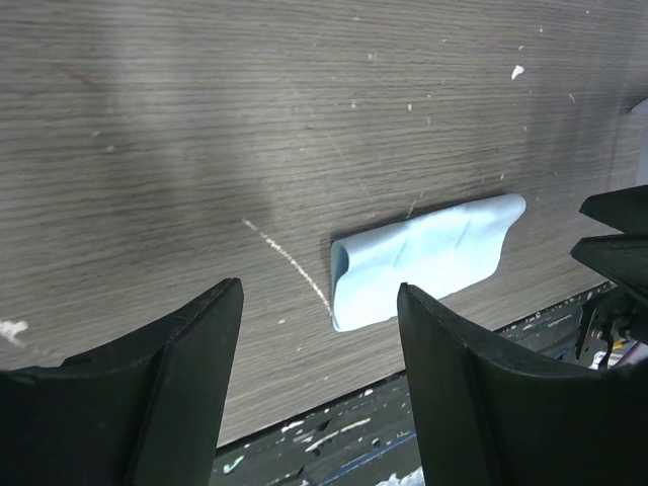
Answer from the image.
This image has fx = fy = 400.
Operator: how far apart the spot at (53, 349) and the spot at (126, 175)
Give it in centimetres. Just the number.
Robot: 7.5
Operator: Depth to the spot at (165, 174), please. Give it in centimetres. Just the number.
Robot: 15.3
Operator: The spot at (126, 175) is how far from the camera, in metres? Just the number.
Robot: 0.146
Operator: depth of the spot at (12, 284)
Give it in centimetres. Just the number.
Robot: 13.9
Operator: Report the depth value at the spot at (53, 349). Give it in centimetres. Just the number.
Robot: 15.3
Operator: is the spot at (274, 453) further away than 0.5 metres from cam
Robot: No.
